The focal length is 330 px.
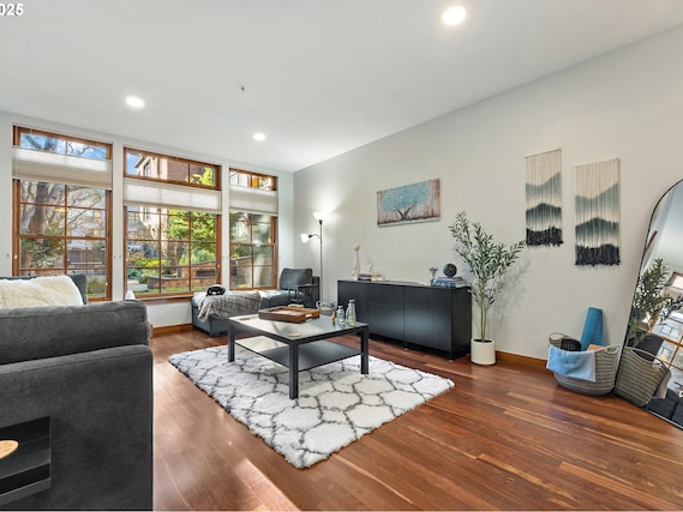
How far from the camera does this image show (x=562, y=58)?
9.15ft

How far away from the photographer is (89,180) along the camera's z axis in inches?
174

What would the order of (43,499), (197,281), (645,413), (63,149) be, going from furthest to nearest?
1. (197,281)
2. (63,149)
3. (645,413)
4. (43,499)

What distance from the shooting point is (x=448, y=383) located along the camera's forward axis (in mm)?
2732

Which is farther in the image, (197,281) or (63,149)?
(197,281)

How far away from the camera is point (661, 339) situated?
7.46 ft

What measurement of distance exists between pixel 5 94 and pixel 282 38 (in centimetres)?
315

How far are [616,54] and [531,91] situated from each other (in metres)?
0.67

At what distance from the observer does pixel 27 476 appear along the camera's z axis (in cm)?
89

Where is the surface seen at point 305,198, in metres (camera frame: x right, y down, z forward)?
(-0.67, -1.09, 6.22)

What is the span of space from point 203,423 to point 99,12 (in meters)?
2.91

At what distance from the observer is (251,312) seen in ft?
15.3

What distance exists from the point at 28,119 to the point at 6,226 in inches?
51.2

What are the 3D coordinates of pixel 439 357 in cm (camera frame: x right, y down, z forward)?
(107, 110, 348)

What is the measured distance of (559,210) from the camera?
299cm

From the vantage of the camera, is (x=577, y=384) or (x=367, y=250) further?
(x=367, y=250)

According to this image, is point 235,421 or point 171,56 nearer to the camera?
point 235,421

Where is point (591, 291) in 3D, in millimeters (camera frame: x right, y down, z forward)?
(2211, 317, 2807)

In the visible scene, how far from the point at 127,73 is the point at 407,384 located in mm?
3768

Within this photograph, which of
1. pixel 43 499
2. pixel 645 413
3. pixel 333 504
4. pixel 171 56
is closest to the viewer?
pixel 43 499

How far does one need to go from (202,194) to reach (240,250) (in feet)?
3.68

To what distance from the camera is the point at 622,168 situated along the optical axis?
265cm

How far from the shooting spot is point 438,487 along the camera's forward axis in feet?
4.98
